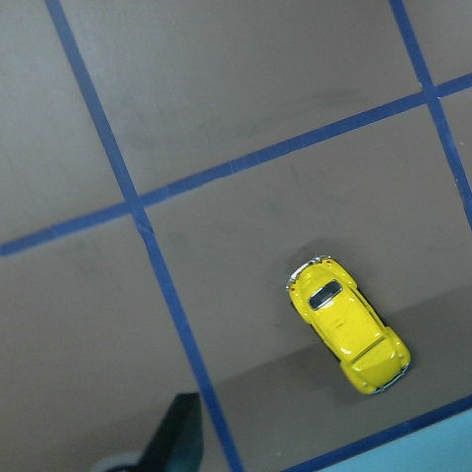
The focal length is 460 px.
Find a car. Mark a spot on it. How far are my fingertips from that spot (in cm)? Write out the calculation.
Where the fingertips would meet: at (336, 400), depth ~ 16.0 cm
Car: at (374, 358), depth ~ 33.0 cm
Ahead = object depth - fingertip depth = 33.0 - 16.0 = 17.0 cm
Right of the fingertips ~ 4.0 cm
Down from the fingertips ~ 3.1 cm
Distance = sqrt(ahead**2 + right**2 + down**2) = sqrt(17.0**2 + 4.0**2 + 3.1**2) = 17.7 cm
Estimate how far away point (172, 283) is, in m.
0.35
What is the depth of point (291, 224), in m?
0.35
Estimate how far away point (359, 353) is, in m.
0.33
